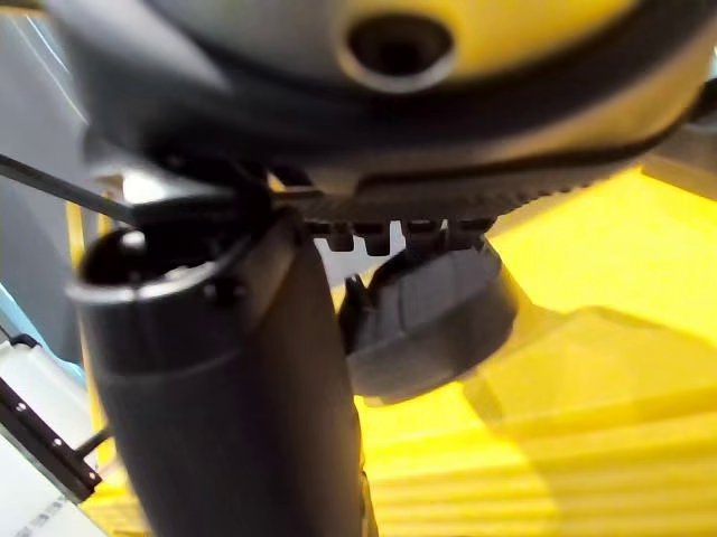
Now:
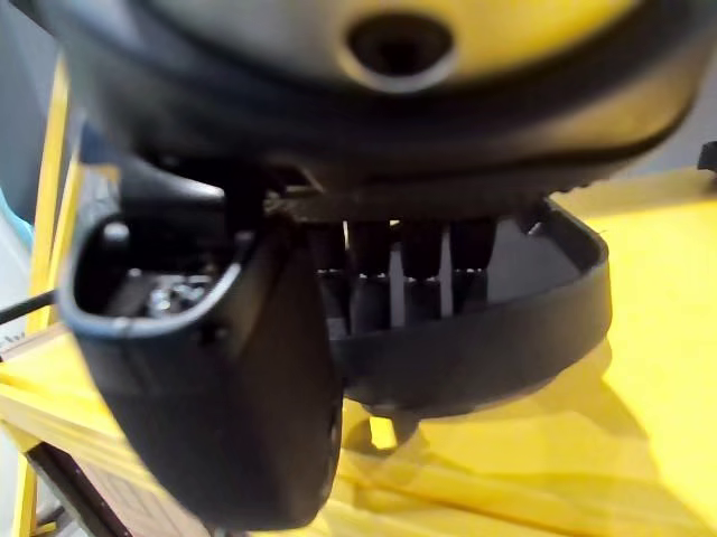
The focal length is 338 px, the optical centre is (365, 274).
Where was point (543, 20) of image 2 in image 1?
on the gripper
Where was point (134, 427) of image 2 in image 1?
on the gripper
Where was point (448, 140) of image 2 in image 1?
on the gripper
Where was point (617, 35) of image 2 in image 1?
on the gripper
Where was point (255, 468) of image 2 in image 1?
on the gripper
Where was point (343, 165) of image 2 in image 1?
on the gripper
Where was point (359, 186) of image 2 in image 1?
on the gripper
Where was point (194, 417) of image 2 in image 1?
on the gripper
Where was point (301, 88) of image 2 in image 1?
on the gripper
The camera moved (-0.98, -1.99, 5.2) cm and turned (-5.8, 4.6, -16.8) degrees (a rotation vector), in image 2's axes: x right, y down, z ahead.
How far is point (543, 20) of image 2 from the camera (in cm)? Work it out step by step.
Same point in image 1: it moves with the camera, so can't triangulate
Depth ≈ 4.4 cm
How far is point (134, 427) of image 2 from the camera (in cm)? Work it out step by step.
Same point in image 1: it moves with the camera, so can't triangulate
Depth ≈ 6.0 cm
